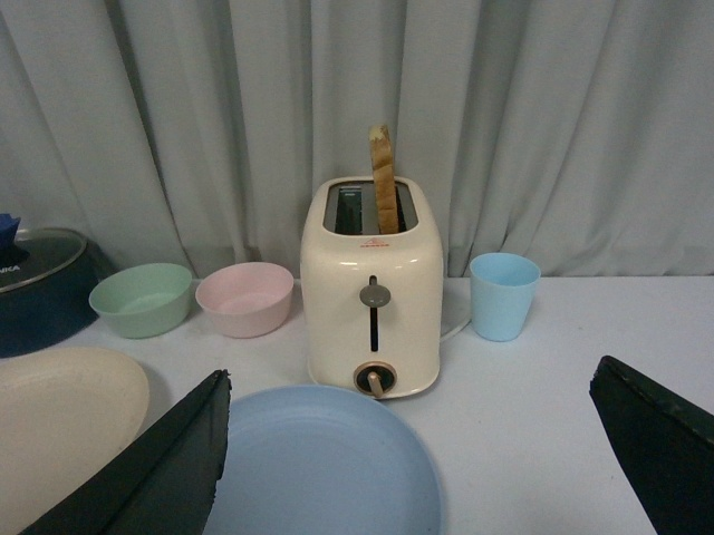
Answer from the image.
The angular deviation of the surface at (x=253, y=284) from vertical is 25°.
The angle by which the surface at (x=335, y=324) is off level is 87°.
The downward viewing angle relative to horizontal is 30°.
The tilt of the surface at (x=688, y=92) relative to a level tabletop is 87°.
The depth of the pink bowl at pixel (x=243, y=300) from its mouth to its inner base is 4.1 centimetres.
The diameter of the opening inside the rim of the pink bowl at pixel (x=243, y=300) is 10.7 centimetres.
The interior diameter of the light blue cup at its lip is 6.9 centimetres.
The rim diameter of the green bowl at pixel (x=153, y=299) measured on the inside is 10.3 centimetres.
